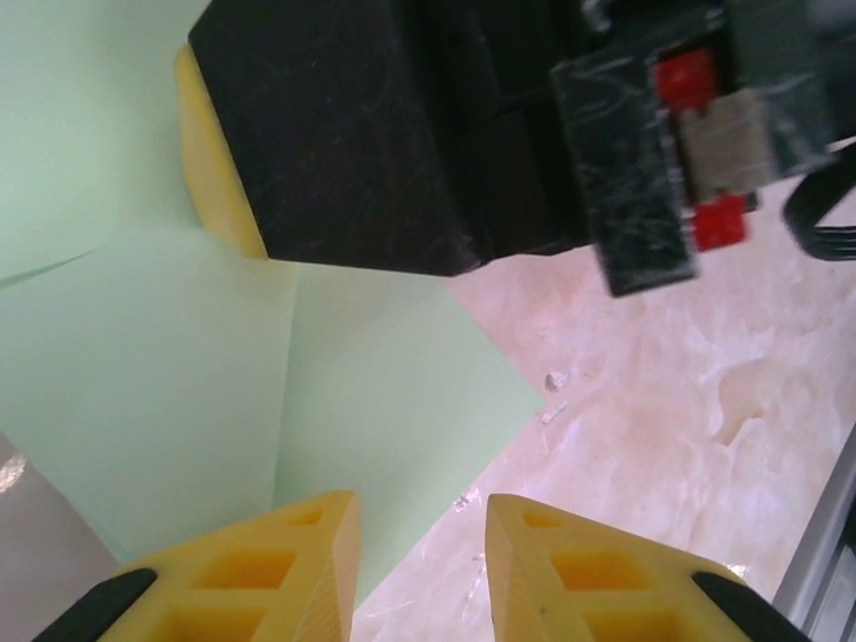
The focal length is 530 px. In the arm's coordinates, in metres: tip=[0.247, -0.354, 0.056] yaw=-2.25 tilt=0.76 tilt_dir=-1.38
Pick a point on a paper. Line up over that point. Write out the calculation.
Paper: at (161, 361)
Spot straight below the gripper: (336, 480)
Error right in the picture ≈ -0.040 m
Error up in the picture ≈ 0.028 m
Picture right, in the arm's axes = (cos(yaw), sin(yaw)) = (cos(-2.25), sin(-2.25)) = (-0.628, -0.778)
Picture up, in the arm's axes = (-sin(yaw), cos(yaw)) = (0.778, -0.628)
Move = error right × picture right + error up × picture up = -0.040 × (-0.628, -0.778) + 0.028 × (0.778, -0.628) = (0.047, 0.014) m
Goal = tip + move = (0.247, -0.354) + (0.047, 0.014) = (0.294, -0.340) m
Distance to move = √(0.047² + 0.014²) = 0.049 m
Lined up to begin with (within 0.02 m)? 0.049 ≥ 0.02, so no
